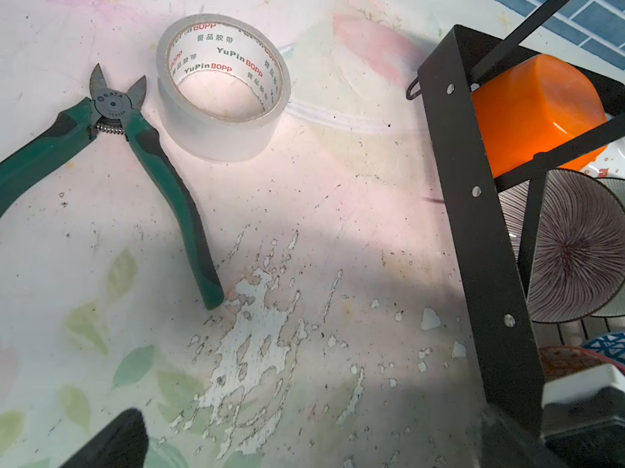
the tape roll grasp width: 9.2 centimeters.
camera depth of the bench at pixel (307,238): 26.9 centimeters.
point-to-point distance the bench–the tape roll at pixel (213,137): 10.0 centimeters.
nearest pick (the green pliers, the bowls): The green pliers.
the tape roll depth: 23.2 centimeters.
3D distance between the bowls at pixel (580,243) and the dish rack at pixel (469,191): 10.3 centimeters.
